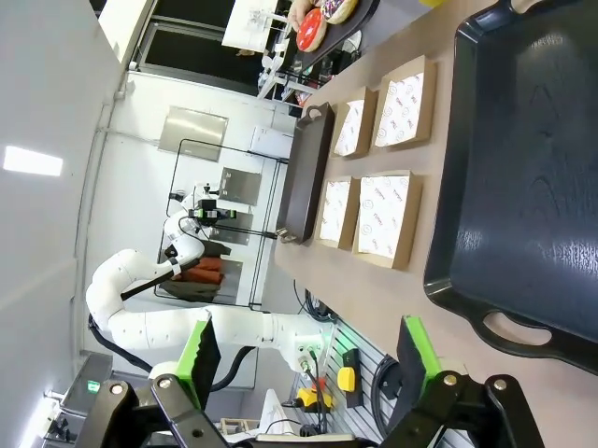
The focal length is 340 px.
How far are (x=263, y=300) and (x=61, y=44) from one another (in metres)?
3.785

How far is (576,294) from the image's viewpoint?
0.733 ft

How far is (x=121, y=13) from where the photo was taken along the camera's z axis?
10.365 feet

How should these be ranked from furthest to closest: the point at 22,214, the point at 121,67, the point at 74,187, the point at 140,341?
the point at 121,67, the point at 74,187, the point at 22,214, the point at 140,341

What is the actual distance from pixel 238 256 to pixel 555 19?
428.6 centimetres

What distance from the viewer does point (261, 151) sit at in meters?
4.314

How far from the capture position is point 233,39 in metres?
2.782

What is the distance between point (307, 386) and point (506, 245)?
81.1 centimetres

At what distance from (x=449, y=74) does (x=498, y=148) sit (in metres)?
0.176

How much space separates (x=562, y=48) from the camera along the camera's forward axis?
24.2 centimetres

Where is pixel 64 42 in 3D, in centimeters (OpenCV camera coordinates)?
(-192.5, -155.9, 196.9)

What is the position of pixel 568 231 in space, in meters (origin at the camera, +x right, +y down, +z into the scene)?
(0.246, -0.001, 0.241)

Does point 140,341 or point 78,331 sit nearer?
point 140,341

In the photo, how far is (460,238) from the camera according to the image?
0.381 meters

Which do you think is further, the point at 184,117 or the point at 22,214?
the point at 184,117

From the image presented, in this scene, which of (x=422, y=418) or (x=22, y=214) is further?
(x=22, y=214)

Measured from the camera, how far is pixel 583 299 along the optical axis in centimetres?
21.5

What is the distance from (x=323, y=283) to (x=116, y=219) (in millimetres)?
3906

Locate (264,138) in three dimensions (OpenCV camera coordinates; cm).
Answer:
(-45.7, -123.0, 429.9)

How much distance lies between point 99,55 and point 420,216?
3733mm

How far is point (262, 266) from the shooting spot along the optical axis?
444.6cm

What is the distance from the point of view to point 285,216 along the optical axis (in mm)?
1111

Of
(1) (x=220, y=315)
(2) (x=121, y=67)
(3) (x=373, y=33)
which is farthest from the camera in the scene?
(2) (x=121, y=67)
